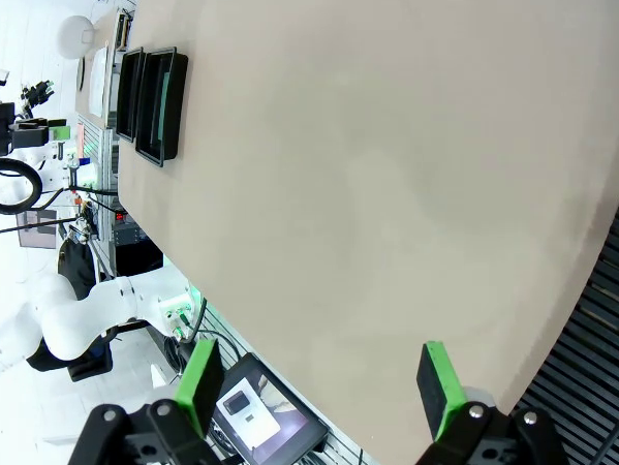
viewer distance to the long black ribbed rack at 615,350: 14.9 centimeters
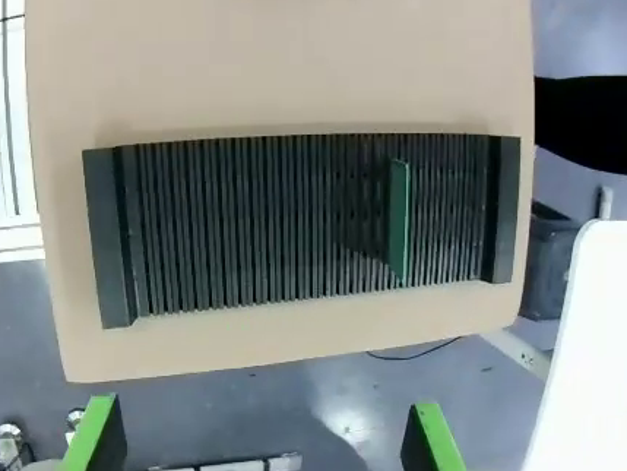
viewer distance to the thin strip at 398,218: 54.2 centimeters
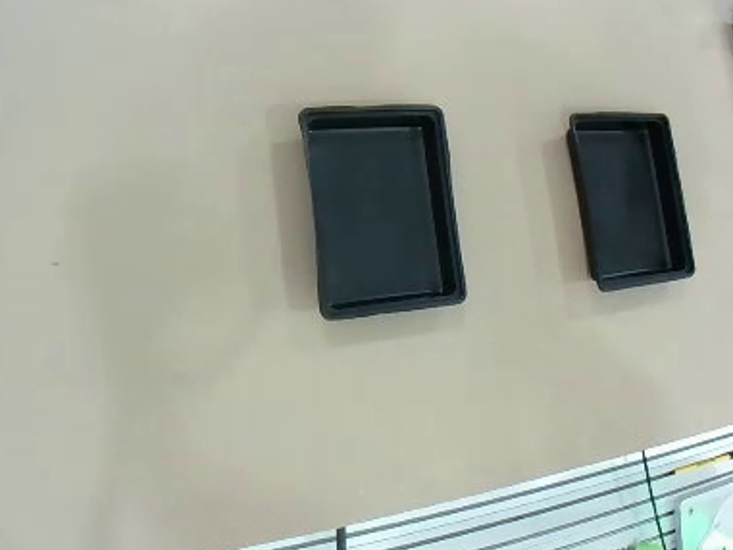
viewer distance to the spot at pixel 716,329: 75.8 centimeters
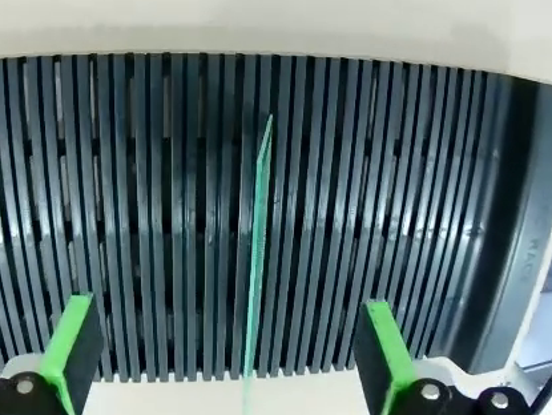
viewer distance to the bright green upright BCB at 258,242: 22.8 centimeters
